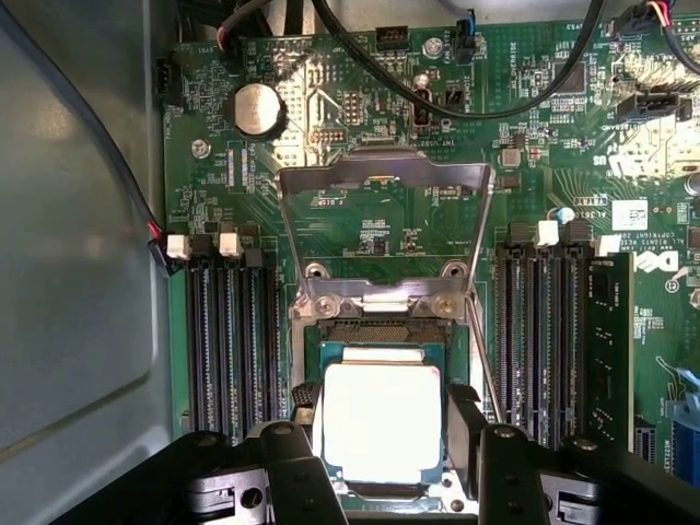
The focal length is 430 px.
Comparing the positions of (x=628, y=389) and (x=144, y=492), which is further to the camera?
(x=628, y=389)

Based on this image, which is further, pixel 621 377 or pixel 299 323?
pixel 299 323

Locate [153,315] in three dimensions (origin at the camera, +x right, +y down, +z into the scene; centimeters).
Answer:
(-7.9, 1.9, 17.3)

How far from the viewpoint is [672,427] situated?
0.166 metres

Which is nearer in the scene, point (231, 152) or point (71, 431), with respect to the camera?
point (71, 431)

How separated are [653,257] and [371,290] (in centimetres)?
11.0

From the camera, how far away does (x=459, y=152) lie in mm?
169

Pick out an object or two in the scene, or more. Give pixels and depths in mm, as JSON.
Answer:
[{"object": "cpu", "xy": [383, 432], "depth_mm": 142}, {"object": "socket", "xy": [378, 328], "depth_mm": 165}]

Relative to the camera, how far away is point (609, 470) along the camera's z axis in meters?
0.087

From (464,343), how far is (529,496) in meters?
0.095

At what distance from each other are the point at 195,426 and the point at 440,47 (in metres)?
0.182

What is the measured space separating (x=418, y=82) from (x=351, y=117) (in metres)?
0.029

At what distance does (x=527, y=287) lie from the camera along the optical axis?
0.541 feet

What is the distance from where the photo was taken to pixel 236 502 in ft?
0.301

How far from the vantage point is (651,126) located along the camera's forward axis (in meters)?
0.163

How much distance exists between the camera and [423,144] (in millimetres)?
170

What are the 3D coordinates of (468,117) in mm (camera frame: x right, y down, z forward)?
(41, -51, 147)

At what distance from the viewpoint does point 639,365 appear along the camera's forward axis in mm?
167
